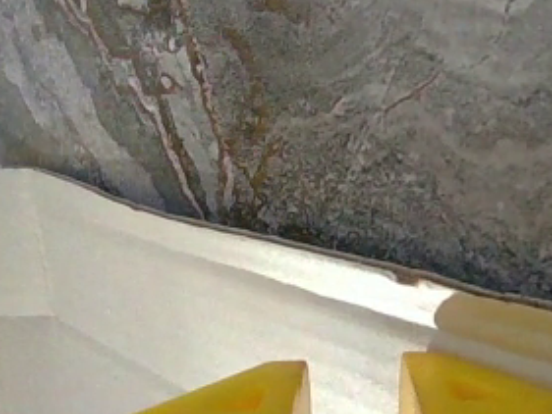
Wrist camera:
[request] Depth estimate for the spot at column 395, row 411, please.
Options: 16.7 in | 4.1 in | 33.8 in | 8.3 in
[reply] 4.1 in
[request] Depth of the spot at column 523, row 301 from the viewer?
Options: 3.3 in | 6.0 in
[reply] 3.3 in
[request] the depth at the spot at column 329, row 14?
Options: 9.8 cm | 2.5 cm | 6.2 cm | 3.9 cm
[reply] 9.8 cm
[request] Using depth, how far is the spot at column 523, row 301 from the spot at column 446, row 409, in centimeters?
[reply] 1.6 cm
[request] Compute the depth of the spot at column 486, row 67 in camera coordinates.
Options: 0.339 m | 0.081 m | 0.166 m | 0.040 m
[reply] 0.081 m
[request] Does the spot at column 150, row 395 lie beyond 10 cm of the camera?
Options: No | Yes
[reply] Yes
